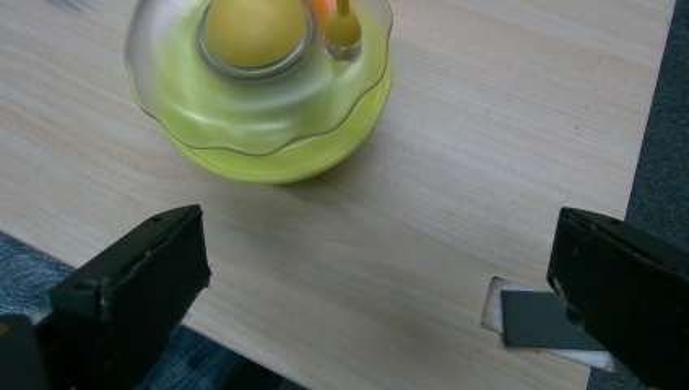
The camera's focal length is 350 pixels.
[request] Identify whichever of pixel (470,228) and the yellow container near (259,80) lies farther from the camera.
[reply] Pixel (470,228).
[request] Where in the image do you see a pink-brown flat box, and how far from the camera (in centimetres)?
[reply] I don't see a pink-brown flat box.
